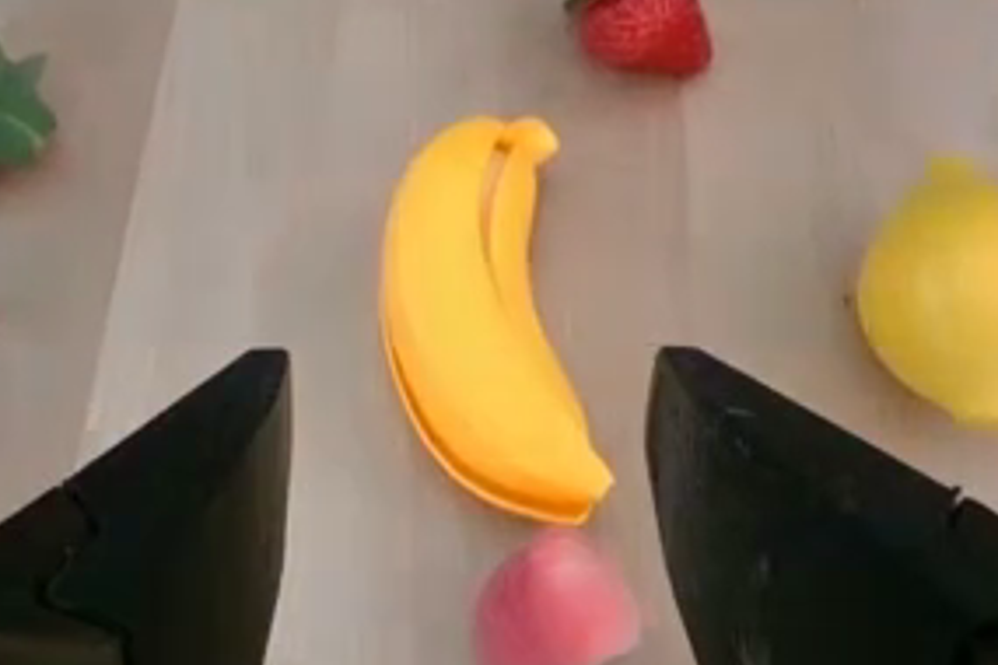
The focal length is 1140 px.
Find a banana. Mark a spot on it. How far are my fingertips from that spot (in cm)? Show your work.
Where the fingertips would meet: pixel (479, 401), depth ~ 11.0 cm
Banana: pixel (491, 404), depth ~ 22.9 cm
Ahead = object depth - fingertip depth = 22.9 - 11.0 = 11.9 cm
Right of the fingertips ~ 1.4 cm
Down from the fingertips ~ 2.1 cm
Straight-line distance = sqrt(ahead**2 + right**2 + down**2) = sqrt(11.9**2 + 1.4**2 + 2.1**2) = 12.2 cm
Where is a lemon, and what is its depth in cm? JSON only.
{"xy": [968, 292], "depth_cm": 22.6}
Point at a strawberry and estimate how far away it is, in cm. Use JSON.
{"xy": [632, 5], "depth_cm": 28.3}
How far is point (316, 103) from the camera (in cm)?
30.2
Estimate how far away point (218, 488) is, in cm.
7.5
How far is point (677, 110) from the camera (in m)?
0.294
